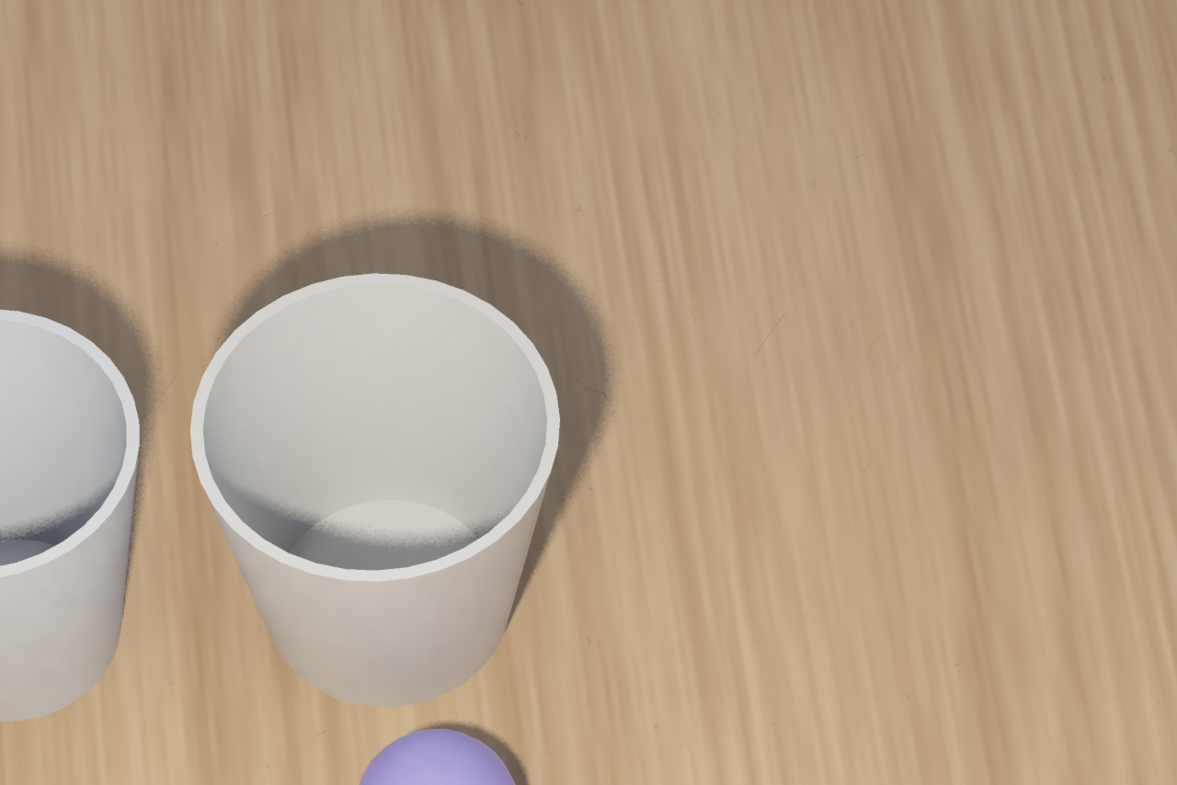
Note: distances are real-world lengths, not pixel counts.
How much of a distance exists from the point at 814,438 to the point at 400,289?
0.13m

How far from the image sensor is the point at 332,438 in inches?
48.13

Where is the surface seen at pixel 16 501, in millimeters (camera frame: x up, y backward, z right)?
(-27, -1226, -143)

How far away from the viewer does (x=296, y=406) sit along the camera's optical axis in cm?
120.8

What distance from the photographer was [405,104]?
51.90 inches

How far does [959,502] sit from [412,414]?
5.61 inches

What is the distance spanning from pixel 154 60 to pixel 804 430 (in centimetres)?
21.1

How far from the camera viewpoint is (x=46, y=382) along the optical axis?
3.902 feet

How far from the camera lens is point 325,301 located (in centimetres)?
118.8

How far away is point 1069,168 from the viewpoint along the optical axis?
1305mm

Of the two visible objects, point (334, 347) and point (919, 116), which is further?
point (919, 116)

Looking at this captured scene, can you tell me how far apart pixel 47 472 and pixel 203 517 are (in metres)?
0.05

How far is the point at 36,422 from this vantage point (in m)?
1.20

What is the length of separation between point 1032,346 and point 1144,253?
4.3 centimetres

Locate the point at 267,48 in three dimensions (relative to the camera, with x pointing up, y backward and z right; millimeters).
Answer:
(93, -1329, -87)

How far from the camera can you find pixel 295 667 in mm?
1215

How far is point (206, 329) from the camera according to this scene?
1.28 metres

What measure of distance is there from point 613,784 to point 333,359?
0.12m

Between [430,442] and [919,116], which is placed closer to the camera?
[430,442]

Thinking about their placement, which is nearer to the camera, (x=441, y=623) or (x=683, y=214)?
(x=441, y=623)

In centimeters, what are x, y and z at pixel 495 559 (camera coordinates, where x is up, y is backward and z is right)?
(-3.9, -115.6, -2.2)
